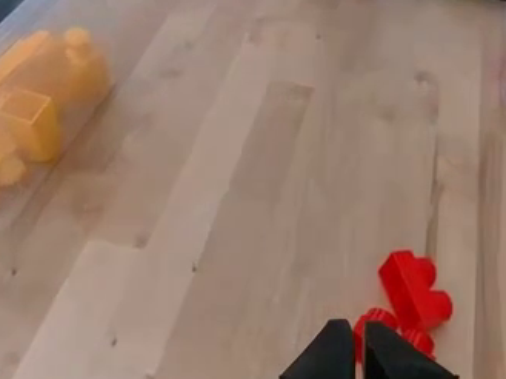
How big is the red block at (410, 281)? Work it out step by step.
True size ≈ 6.7 cm
Endpoints: (397, 252), (432, 327)
Size in pixels = sqrt((432 - 397)^2 + (327 - 252)^2) = 83 px
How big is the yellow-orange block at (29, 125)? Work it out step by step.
True size ≈ 5.7 cm
Endpoints: (29, 91), (29, 159)
Size in pixels = 159 - 91 = 68 px
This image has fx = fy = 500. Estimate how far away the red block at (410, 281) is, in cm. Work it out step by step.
Distance = focal length * true size / size in pixels = 500 * 6.7 / 83 = 40.4 cm
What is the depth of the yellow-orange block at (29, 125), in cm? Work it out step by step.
Distance = focal length * true size / size in pixels = 500 * 5.7 / 68 = 41.9 cm
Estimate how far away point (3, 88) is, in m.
0.359
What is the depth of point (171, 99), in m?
0.513
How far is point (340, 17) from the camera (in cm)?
62.8
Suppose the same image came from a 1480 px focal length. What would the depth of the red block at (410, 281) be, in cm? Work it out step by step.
Distance = focal length * true size / size in pixels = 1480 * 6.7 / 83 = 119.5 cm
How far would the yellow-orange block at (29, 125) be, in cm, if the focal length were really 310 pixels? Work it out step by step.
Distance = focal length * true size / size in pixels = 310 * 5.7 / 68 = 26.0 cm
